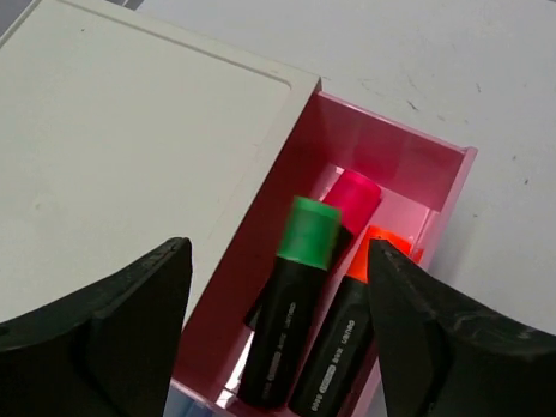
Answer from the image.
1. Can you tell how far the surface at (473, 375) is from the camera? Measure in centimeters. Number only.
6.0
2. From where this photo was taken, how far away is the surface at (409, 182)? Measure in centimeters. Number only.
26.2
3. please estimate depth for the surface at (89, 171)
Measure in centimeters. Number only.
22.2
4. For the surface at (453, 388) and the surface at (342, 309), which is farther from the camera?
surface at (342, 309)
5. Could you check which is nearer to the camera, the surface at (219, 197) or the surface at (144, 393)?
surface at (144, 393)
